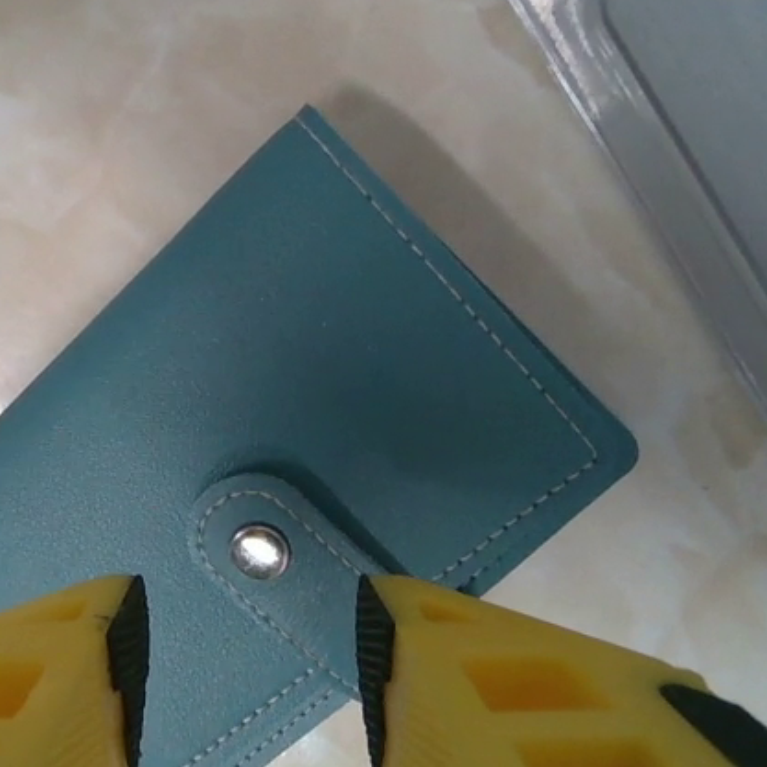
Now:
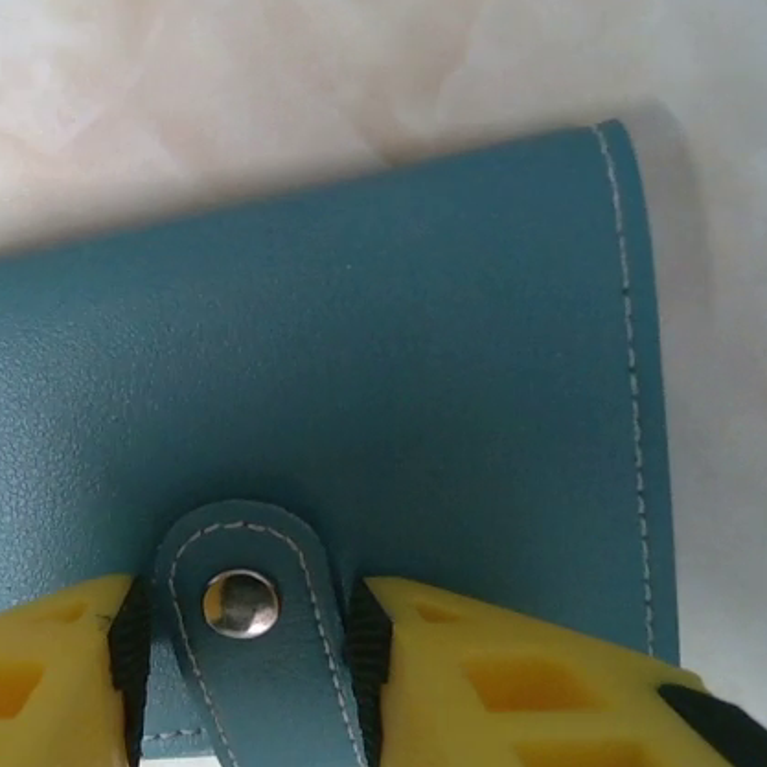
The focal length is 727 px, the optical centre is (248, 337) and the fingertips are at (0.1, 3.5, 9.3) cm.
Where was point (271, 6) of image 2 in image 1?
[184, 112]
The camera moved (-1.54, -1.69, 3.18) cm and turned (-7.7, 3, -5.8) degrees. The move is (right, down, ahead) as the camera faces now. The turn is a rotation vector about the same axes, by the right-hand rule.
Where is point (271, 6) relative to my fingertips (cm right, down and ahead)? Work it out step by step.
In image 1: (184, 112)
Lens distortion: small
With the camera's turn undone = (184, 112) rotated by (7.7, -3, 5.8) degrees = (171, -10)
Shift in x = 171 - 271 = -100 px
Pixels from centre = 171 - 248 = -77 px
Depth = (focal length × move right - pixels from centre × move ahead) / shift = (727 × (-1.54) - (-77) × 3.18) / (-100) = (-1119.58 - (-244.86)) / (-100) = -874.72 / (-100) = 8.7 cm
Right of the camera = (x - centre x) × depth / focal length = (271 - 248) × 8.7 / 727 = 0.3 cm
Down from the camera = (y - centre y) × depth / focal length = (6 - 337) × 8.7 / 727 = -4.0 cm
From the fingertips = (right, down, depth) - fingertips = (0.3, -4.0, 8.7) - (0.1, 3.5, 9.3) = (0.2, -7.5, -0.6) cm
Between the fingers? no
